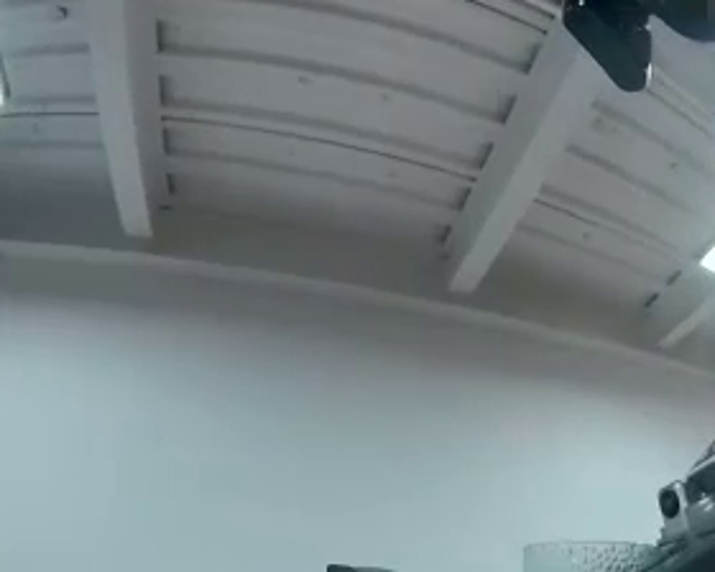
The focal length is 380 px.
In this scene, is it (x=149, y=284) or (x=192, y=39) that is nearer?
(x=192, y=39)

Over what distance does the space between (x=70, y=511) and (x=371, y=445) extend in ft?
4.060

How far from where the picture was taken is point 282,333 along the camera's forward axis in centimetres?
179.8

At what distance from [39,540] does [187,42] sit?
6.717ft

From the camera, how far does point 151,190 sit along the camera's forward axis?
1.695m

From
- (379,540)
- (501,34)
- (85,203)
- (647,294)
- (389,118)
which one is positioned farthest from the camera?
(647,294)

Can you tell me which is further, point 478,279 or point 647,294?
point 647,294

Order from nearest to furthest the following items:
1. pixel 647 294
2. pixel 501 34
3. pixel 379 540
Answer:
pixel 379 540 < pixel 501 34 < pixel 647 294

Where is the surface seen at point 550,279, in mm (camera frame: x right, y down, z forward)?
(1216, -72, 2326)

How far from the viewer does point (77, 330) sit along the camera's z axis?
156.1 cm

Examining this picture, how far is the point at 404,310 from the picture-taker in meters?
2.047

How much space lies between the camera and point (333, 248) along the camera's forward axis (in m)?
2.088

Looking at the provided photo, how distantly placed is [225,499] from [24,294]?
5.049ft

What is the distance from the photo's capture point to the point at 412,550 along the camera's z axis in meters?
1.231

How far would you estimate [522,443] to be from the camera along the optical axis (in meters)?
1.662

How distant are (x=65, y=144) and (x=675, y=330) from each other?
3.779 meters

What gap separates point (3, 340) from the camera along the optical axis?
1.424 meters

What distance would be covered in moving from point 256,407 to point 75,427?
77.6 cm

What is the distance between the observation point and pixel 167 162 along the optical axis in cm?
181.3

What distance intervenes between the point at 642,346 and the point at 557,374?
0.781 meters

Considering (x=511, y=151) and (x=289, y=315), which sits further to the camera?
(x=289, y=315)

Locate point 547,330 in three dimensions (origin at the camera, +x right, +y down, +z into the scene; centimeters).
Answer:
(108.7, 22.4, 206.8)

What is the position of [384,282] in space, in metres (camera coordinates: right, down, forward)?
(0.139, -0.023, 1.998)
